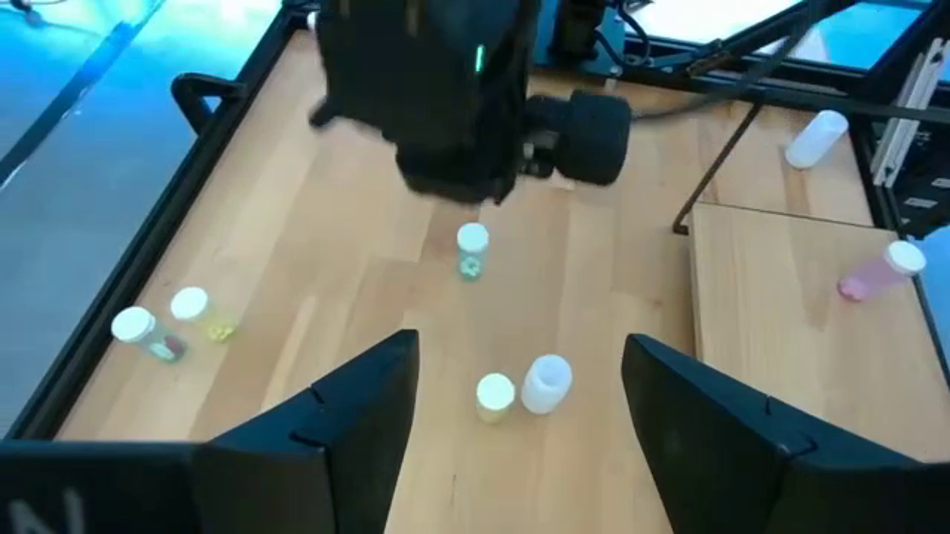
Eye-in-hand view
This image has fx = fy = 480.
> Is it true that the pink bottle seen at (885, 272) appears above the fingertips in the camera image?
yes
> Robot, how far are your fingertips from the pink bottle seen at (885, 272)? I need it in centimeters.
roughly 41.8 centimeters
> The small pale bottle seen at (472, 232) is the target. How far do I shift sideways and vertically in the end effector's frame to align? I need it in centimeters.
1.7 centimeters left / 5.4 centimeters down
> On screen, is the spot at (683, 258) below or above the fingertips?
above
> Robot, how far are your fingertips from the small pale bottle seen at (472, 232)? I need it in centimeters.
roughly 30.9 centimeters
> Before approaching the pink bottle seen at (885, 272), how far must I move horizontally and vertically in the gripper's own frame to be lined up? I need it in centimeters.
31.6 centimeters right / 7.6 centimeters down
